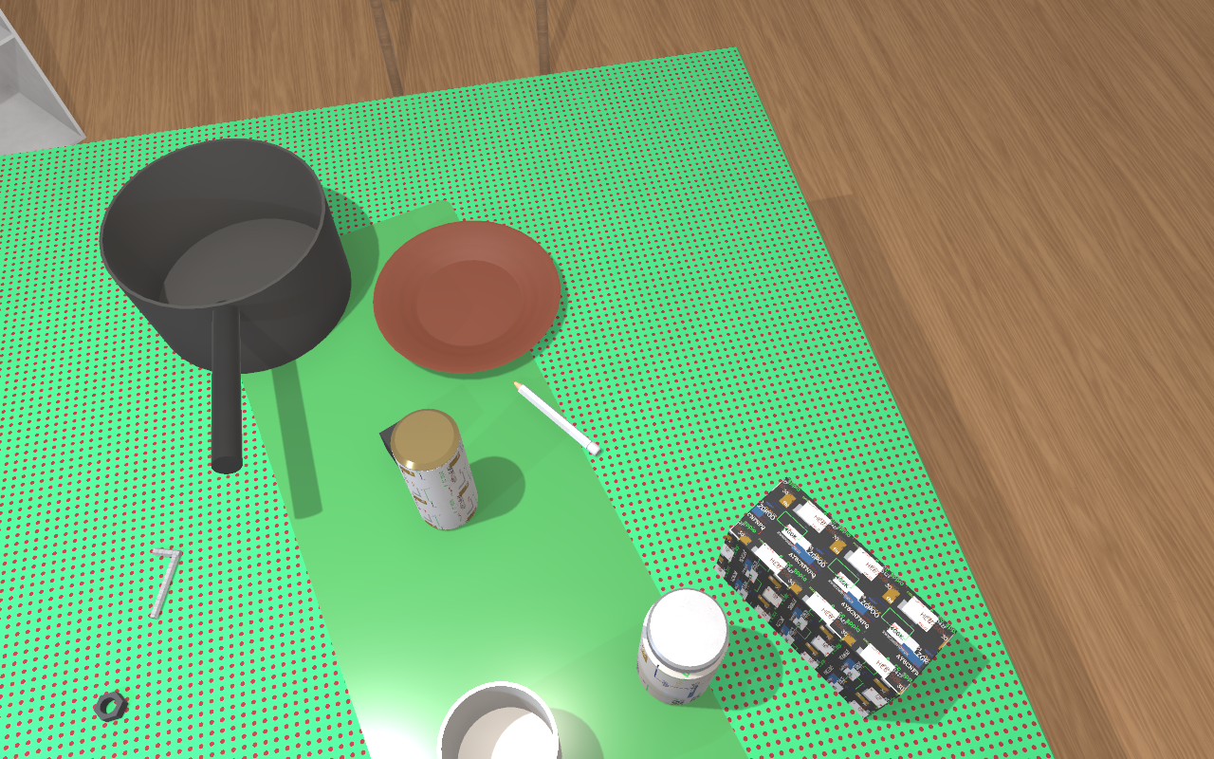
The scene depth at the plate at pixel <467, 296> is 90 cm.
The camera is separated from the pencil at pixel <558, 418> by 83 cm.
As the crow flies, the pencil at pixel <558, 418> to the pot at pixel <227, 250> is 40 cm.
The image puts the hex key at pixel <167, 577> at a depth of 75 cm.
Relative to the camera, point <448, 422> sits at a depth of 68 cm.
